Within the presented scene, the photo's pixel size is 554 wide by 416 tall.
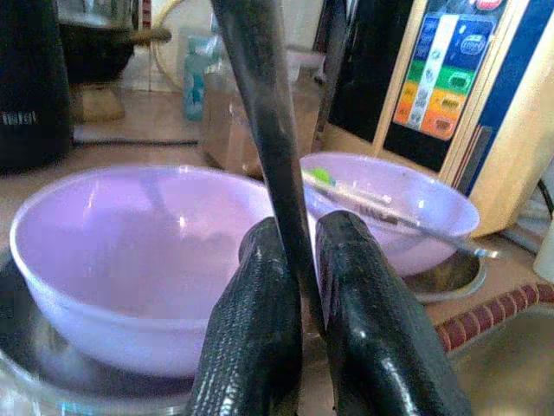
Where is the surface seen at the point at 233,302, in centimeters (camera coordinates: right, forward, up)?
(-0.8, 6.3, -1.8)

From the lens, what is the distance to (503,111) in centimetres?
28.0

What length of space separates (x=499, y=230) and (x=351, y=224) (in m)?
0.375

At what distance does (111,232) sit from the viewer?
7.93 inches

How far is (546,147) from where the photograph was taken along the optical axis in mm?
318

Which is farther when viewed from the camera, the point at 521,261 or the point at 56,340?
the point at 521,261

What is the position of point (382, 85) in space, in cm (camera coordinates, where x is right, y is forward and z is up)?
(11.2, 37.1, 12.7)

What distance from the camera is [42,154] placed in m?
0.332

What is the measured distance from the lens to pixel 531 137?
0.293 metres

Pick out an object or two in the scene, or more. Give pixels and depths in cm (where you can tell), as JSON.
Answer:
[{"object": "purple bowl", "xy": [129, 251], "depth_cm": 20.7}, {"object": "thin dark bar", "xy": [264, 113]}]

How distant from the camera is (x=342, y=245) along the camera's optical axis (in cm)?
7.3

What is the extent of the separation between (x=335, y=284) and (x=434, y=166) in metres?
0.303

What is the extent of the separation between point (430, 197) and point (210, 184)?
0.641 ft

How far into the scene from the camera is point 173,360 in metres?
0.127

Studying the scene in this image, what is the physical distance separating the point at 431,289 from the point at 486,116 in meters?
0.155

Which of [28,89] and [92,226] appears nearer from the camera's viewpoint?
[92,226]

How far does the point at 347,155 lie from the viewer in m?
0.334

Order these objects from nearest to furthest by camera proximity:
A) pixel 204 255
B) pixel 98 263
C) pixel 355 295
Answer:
pixel 355 295, pixel 98 263, pixel 204 255
